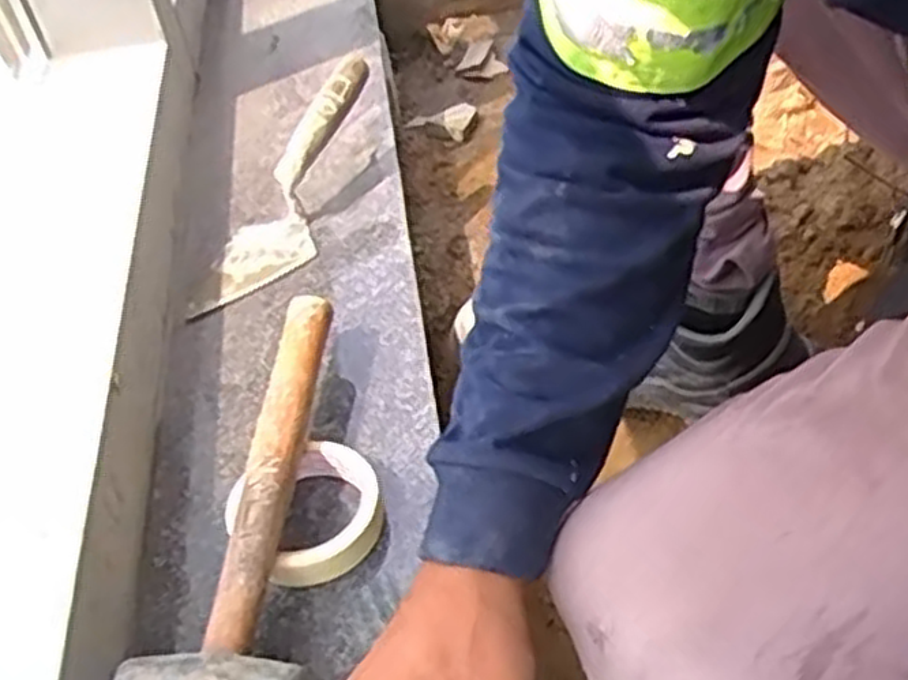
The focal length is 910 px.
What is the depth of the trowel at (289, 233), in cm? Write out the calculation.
Endpoints: (355, 52), (194, 320)
Real size ≈ 26.7 cm
Size in pixels = √((355 − 194)² + (320 − 52)²) = 313 px
Depth = focal length × real size / size in pixels = 910 × 26.7 / 313 = 77.6 cm
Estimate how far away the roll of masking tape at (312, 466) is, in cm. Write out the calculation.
Endpoints: (224, 514), (385, 514)
Real size ≈ 10.2 cm
Size in pixels = 385 − 224 = 161 px
Depth = focal length × real size / size in pixels = 910 × 10.2 / 161 = 57.7 cm
